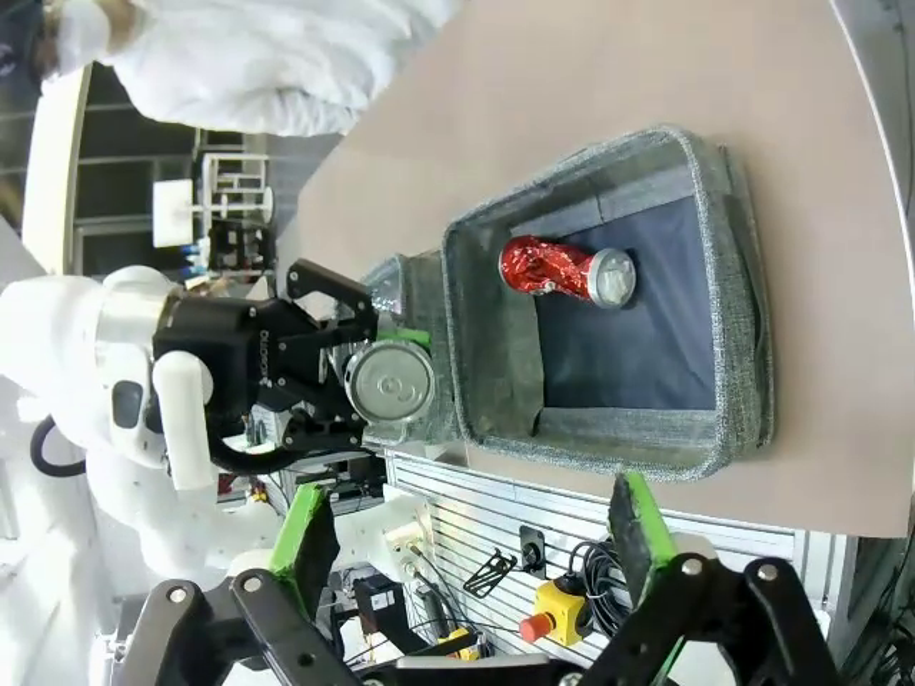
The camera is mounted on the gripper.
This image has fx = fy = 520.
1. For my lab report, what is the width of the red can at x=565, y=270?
Approximately 4.1 centimetres
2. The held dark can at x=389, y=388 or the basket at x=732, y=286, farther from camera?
The held dark can
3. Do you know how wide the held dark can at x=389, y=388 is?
Approximately 6.0 centimetres
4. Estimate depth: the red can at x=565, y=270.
Approximately 41.7 centimetres
